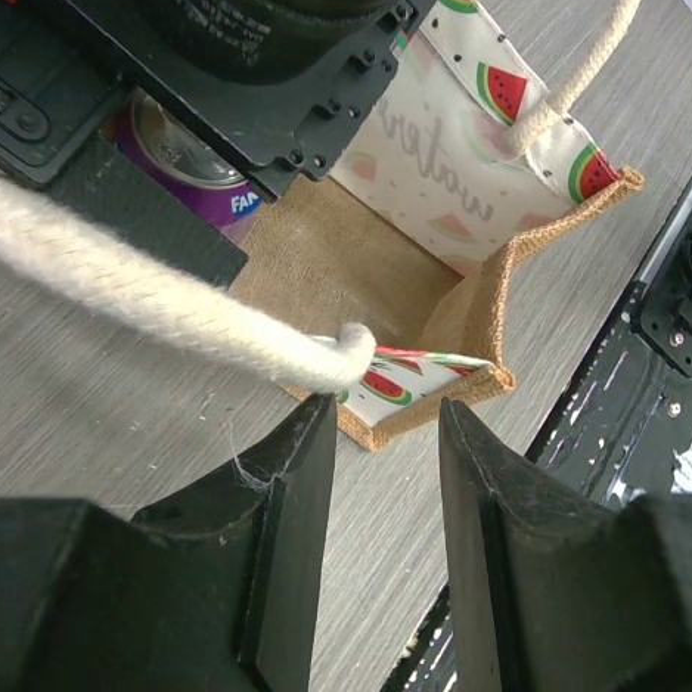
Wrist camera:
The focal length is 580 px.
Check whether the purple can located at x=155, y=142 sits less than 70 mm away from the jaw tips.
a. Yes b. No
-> b. No
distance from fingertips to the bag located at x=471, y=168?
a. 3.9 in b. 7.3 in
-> b. 7.3 in
